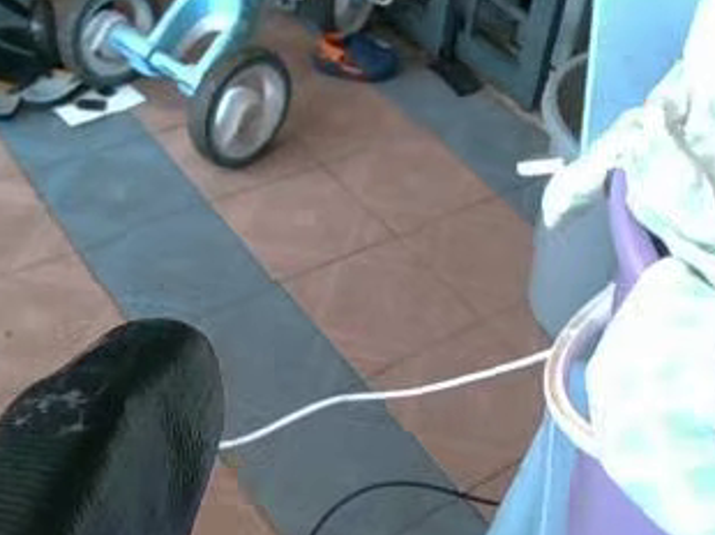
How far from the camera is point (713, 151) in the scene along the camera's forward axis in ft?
1.36

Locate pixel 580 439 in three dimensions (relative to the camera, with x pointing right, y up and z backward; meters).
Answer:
(0.102, -0.079, -0.421)

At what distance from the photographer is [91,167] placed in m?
1.38

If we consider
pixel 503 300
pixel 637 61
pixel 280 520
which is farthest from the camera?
pixel 503 300

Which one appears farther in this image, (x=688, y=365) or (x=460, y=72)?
(x=460, y=72)

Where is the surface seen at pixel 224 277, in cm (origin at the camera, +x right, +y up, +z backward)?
(-16.9, -1.5, -123.1)

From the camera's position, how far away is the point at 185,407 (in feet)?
0.30

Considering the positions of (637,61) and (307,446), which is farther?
(307,446)

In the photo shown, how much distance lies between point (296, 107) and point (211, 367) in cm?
143.4

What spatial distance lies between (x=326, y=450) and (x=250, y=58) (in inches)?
22.34

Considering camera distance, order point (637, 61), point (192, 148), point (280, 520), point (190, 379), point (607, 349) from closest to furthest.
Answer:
point (190, 379), point (607, 349), point (637, 61), point (280, 520), point (192, 148)

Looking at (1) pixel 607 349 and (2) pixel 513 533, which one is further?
(2) pixel 513 533

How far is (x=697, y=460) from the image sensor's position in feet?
1.04

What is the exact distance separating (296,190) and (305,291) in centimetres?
20.4

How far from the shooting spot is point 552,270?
113.5cm

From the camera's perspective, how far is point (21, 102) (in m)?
1.45

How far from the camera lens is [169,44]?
56.60 inches

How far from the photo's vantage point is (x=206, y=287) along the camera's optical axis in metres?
1.22

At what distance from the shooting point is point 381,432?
1069mm

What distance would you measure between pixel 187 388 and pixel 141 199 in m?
1.28

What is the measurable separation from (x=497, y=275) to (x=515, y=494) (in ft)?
1.41

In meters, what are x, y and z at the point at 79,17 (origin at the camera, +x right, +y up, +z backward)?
(-0.401, 0.362, -1.421)

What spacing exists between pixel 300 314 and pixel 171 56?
1.578ft
